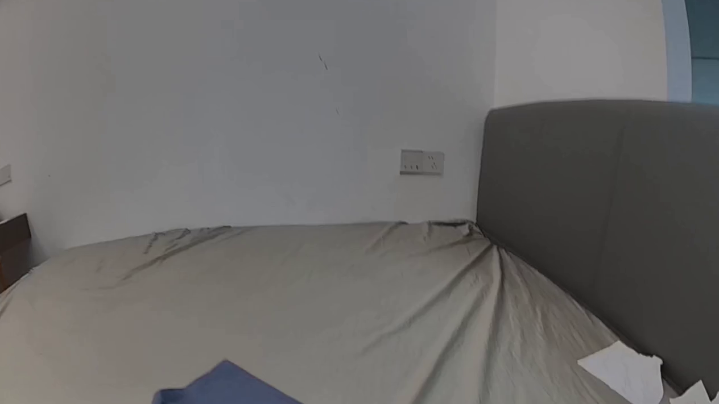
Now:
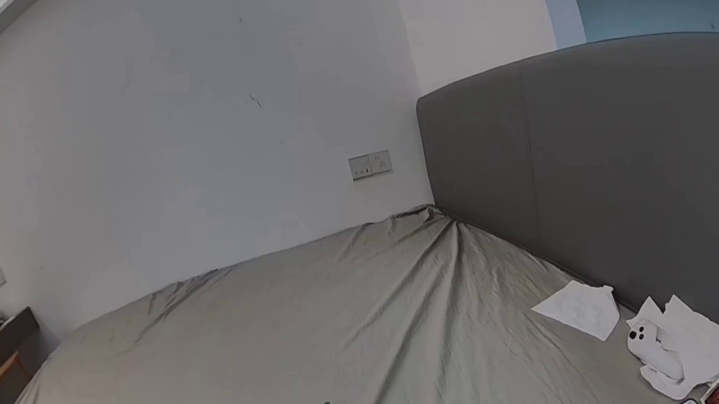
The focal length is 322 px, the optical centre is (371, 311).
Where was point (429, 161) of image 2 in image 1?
[482, 177]
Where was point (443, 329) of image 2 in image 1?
[482, 361]
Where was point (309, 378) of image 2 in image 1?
[315, 380]
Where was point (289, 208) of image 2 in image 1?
[325, 183]
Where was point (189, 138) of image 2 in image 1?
[241, 81]
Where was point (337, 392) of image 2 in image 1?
[351, 402]
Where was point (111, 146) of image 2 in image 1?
[158, 68]
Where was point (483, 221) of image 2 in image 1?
[529, 254]
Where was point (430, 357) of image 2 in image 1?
[465, 391]
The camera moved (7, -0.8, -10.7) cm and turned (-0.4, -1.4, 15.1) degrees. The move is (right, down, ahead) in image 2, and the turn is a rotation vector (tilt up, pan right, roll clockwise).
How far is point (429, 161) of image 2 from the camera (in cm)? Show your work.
Match in image 1: (482, 177)
Lens distortion: too large to triangulate
Depth ≈ 125.2 cm
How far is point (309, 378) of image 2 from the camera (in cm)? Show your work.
Match in image 1: (315, 380)
Lens distortion: small
Corrected for the turn = (315, 380) rotated by (0.4, 1.4, -15.1) degrees = (343, 389)
Disparity in x = 343 - 309 = 34 px
Pixels from centre = 343 - 371 = -28 px
Depth = (focal length × move right - pixels from centre × move ahead) / disparity = (322 × 7 - (-28) × (-10.7)) / 34 = (2254 - 299.6) / 34 = 1954.4 / 34 = 57.5 cm
